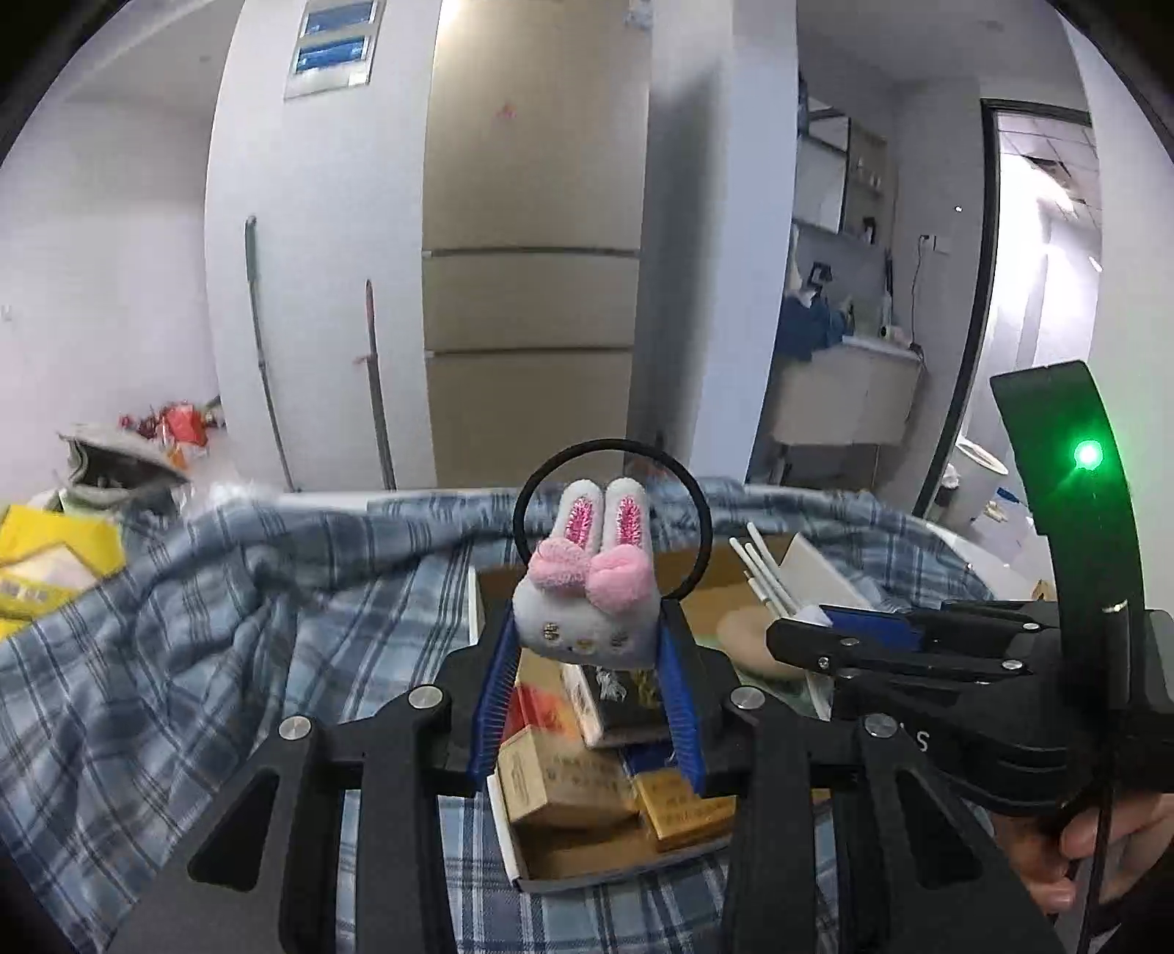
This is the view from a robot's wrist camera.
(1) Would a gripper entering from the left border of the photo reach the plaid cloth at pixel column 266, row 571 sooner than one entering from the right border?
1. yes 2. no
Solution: 1. yes
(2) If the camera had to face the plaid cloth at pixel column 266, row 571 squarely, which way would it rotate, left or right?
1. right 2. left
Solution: 2. left
